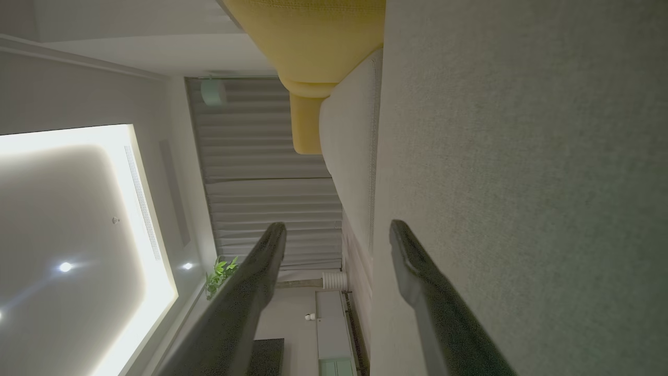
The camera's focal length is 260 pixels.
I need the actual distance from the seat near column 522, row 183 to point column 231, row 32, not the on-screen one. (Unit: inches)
77.5

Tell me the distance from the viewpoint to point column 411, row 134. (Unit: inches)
10.3

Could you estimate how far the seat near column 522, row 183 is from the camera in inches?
5.2

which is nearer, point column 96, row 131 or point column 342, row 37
point column 342, row 37

